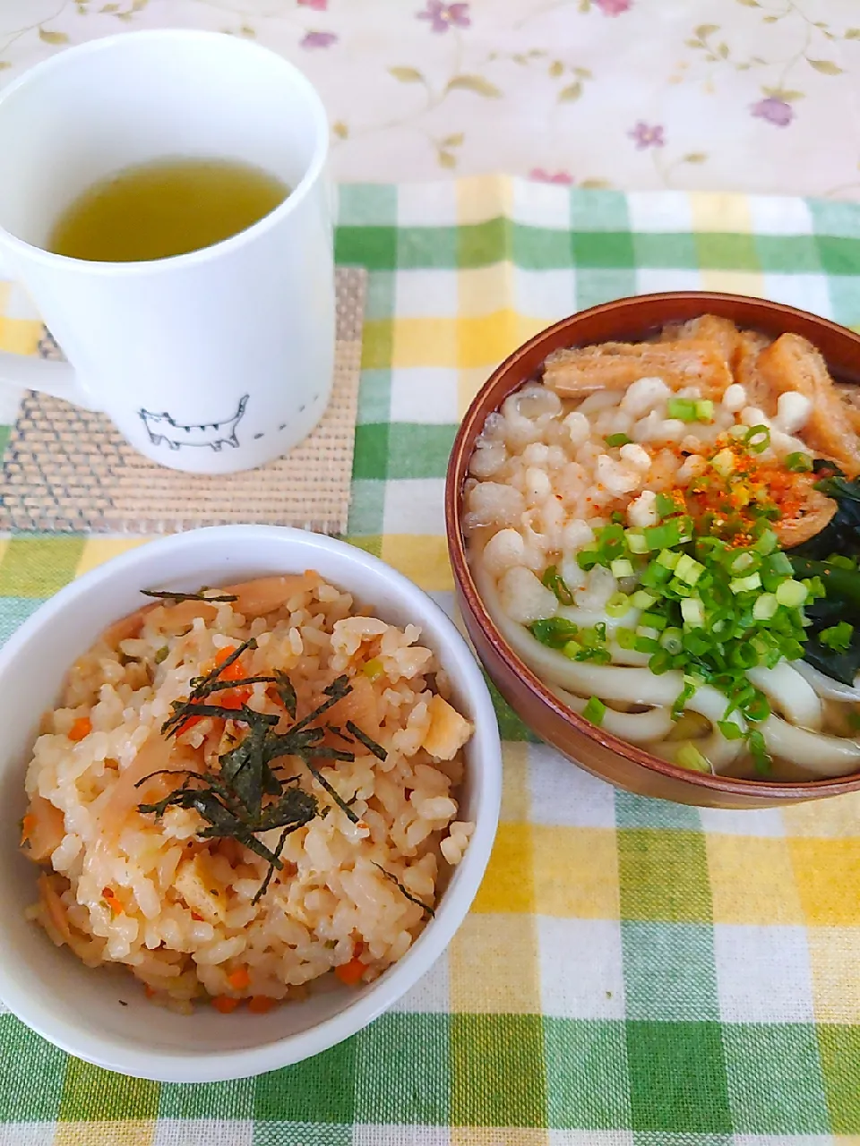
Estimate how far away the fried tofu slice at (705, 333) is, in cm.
27.0
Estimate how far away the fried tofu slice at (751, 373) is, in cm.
26.9
